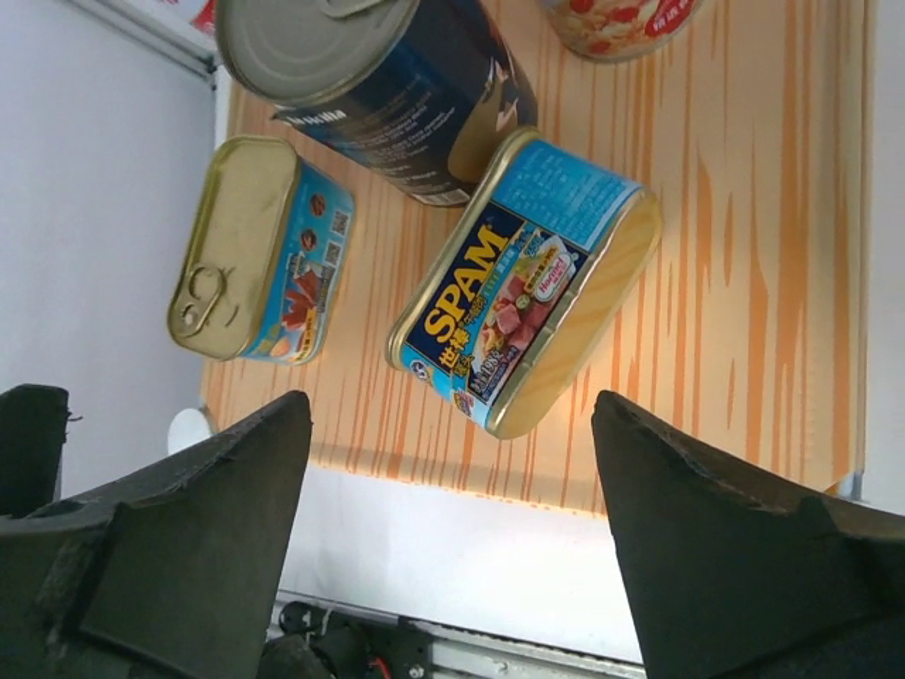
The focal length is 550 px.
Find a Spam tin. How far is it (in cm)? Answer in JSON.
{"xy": [555, 236], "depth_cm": 17.4}
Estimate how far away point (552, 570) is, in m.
0.527
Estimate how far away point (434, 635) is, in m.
0.578
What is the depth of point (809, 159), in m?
0.185
